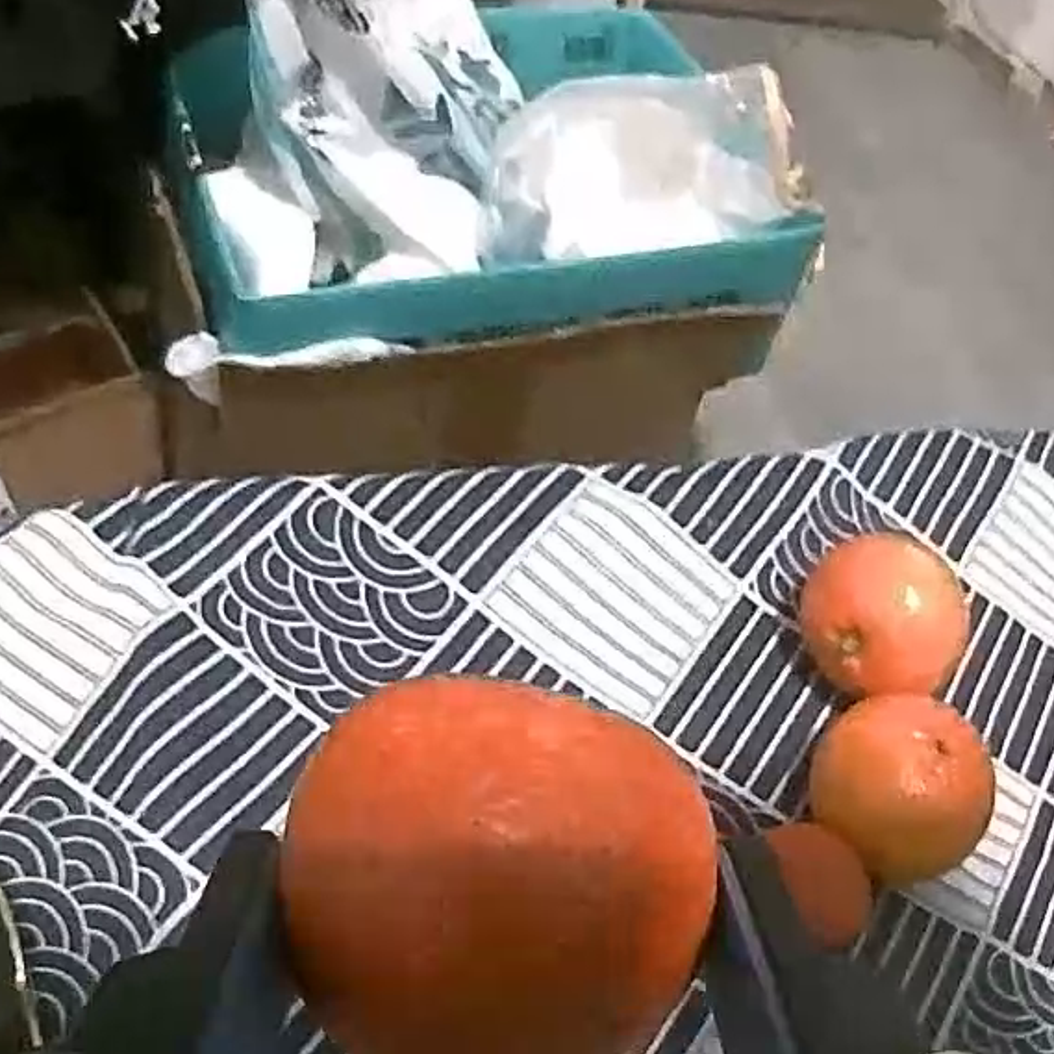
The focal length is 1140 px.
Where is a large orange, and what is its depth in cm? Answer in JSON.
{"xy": [493, 858], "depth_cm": 9.9}
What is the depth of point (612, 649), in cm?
41.4
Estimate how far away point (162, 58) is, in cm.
60.7
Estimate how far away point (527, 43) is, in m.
0.742
